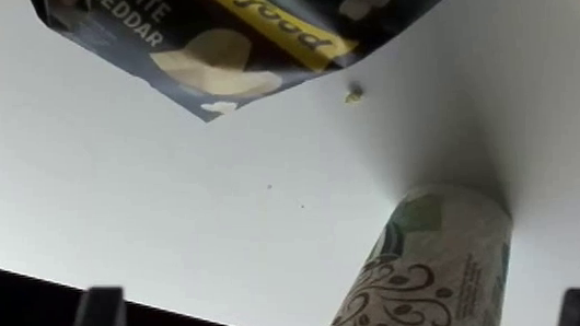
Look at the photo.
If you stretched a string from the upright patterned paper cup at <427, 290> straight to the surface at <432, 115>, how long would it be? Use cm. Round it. About 8 centimeters apart.
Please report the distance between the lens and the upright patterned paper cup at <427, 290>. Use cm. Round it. The camera is 36 centimeters from the upright patterned paper cup at <427, 290>.
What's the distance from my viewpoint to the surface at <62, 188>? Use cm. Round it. 56 centimeters or so.
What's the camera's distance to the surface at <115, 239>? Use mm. The depth is 591 millimeters.
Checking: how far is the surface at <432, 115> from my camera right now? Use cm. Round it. Estimated at 38 centimeters.
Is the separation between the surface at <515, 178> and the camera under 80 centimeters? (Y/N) Y
